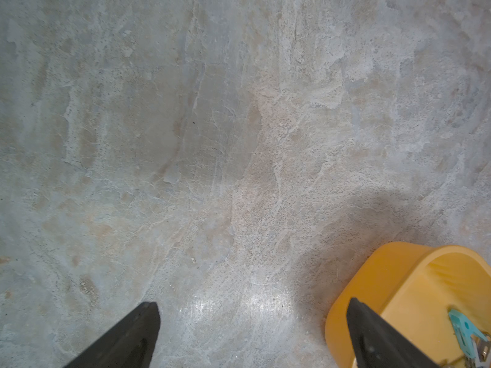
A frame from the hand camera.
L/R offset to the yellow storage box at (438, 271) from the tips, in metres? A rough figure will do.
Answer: Right 0.20 metres.
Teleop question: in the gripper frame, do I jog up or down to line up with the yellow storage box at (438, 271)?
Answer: Down.
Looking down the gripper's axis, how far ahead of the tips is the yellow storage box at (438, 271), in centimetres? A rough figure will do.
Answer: 10 centimetres.
